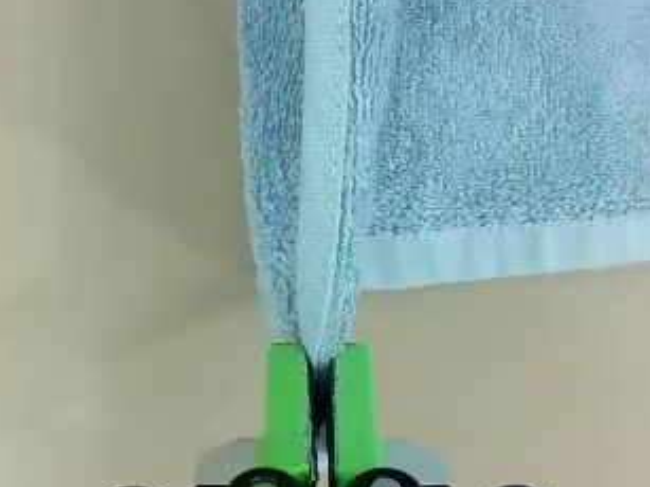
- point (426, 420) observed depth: 26 centimeters
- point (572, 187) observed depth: 23 centimeters
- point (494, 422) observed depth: 27 centimeters
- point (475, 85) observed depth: 22 centimeters
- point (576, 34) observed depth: 21 centimeters
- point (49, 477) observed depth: 25 centimeters
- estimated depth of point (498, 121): 22 centimeters
